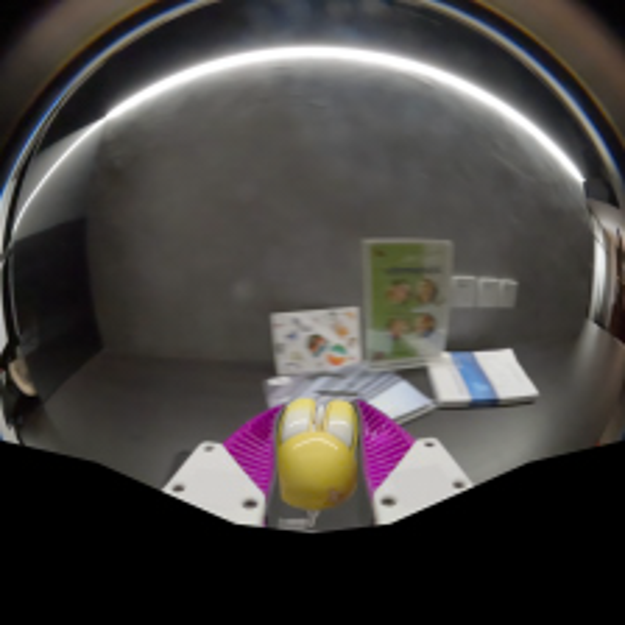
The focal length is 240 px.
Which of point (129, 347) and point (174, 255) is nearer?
point (174, 255)

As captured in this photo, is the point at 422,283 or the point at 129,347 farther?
the point at 129,347

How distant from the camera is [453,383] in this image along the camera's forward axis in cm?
47.5

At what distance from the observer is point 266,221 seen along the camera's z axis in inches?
21.73

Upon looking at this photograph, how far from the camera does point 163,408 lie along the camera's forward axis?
429 mm

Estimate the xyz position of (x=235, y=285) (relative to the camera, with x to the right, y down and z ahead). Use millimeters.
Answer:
(-195, -65, 596)

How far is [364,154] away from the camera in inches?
19.82

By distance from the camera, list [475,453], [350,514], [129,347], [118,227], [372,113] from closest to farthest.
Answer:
[350,514] → [475,453] → [372,113] → [118,227] → [129,347]

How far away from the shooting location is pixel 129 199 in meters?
0.514

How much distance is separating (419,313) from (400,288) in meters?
0.083

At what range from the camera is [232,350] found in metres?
0.646

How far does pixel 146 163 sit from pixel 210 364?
0.640m

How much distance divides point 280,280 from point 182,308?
290 millimetres

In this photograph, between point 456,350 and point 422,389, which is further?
point 456,350

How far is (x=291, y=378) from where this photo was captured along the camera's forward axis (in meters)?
0.553

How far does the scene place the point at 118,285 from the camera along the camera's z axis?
58.9cm

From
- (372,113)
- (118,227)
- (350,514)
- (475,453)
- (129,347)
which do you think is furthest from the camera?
(129,347)

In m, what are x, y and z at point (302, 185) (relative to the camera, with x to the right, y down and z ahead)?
(-0.024, -0.301, 0.528)

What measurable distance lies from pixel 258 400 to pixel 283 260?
0.328m

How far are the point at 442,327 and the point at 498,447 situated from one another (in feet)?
1.114

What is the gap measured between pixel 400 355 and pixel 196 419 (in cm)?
49.2

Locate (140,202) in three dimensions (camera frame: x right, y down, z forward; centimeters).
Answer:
(-50.1, -31.9, 52.0)

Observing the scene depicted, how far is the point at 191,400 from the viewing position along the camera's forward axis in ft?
1.546
